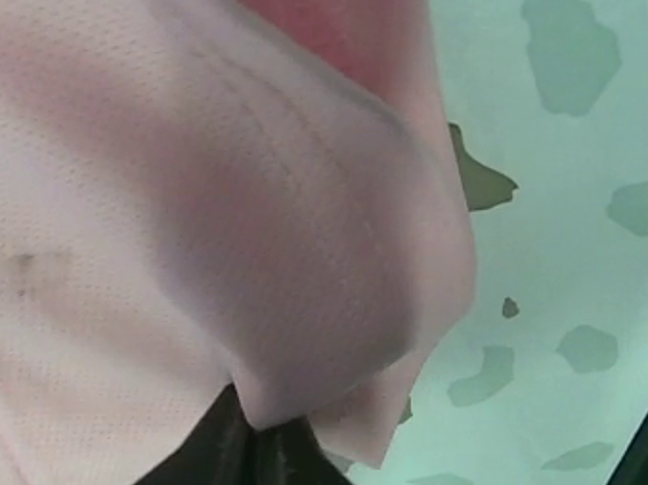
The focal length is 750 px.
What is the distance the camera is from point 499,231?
0.405 ft

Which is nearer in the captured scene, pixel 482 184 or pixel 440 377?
pixel 482 184

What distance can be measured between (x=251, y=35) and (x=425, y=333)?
59 mm

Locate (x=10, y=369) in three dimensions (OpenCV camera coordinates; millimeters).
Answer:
(-59, 24, 137)

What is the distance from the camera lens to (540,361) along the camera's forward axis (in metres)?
0.144

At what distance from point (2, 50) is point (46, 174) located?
0.74 inches

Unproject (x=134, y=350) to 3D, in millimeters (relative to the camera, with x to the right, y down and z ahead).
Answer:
(-34, 20, 133)

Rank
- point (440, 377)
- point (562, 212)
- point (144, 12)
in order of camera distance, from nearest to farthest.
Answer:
point (144, 12), point (562, 212), point (440, 377)

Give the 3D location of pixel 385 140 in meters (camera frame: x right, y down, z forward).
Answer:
(0.009, -0.014, 0.107)

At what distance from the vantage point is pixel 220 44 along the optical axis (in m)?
0.100

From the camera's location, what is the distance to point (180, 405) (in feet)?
0.459

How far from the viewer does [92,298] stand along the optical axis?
0.127 meters

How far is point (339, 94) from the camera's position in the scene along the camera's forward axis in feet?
0.337

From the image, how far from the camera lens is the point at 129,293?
12.6 cm

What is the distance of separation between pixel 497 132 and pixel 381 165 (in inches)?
0.71

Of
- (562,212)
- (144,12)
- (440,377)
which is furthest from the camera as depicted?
(440,377)

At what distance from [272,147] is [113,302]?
0.139ft

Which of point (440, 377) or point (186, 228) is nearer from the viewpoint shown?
point (186, 228)

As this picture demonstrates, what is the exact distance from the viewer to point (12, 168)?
111mm

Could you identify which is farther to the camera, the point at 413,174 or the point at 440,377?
the point at 440,377

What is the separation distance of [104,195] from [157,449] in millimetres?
61

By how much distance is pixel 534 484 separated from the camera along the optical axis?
6.81 inches

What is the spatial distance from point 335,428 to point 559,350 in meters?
0.045
